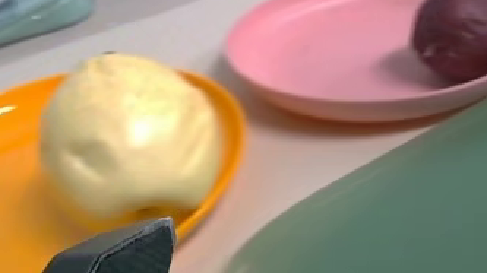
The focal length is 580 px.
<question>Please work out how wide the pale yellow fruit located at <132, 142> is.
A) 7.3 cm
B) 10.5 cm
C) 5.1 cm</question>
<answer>A)</answer>
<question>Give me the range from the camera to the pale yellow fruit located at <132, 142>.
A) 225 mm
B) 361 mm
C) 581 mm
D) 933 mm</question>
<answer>A)</answer>
